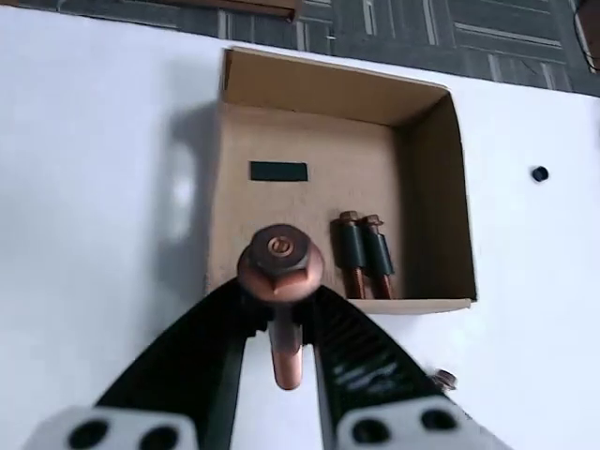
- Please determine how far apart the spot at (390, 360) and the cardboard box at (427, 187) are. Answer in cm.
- 29.7 centimeters.
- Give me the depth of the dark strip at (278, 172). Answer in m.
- 0.356 meters.
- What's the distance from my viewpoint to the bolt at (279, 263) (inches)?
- 4.4 inches.
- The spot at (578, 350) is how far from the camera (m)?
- 0.381 meters.
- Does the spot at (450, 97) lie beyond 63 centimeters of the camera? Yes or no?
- No.
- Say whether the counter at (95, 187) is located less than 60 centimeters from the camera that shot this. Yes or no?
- Yes.
